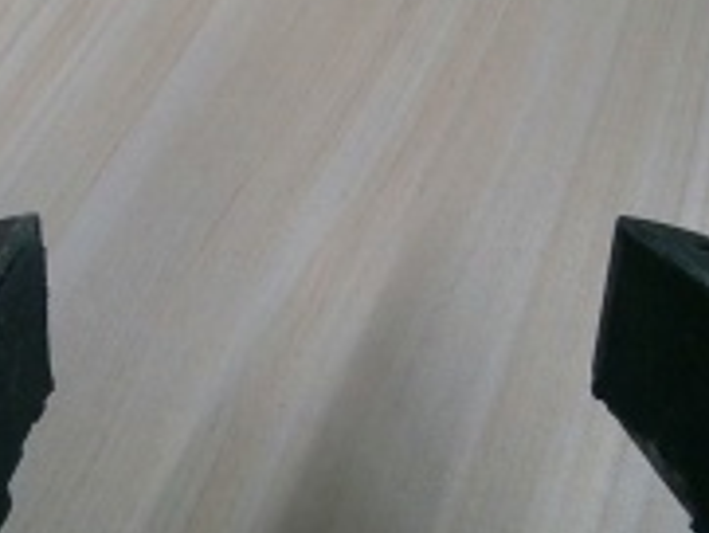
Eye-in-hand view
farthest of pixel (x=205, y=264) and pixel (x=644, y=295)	Pixel (x=205, y=264)
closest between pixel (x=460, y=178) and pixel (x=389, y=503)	Pixel (x=389, y=503)
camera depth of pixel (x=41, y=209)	152 mm
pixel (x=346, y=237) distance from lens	159 mm
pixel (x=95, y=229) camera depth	152 mm
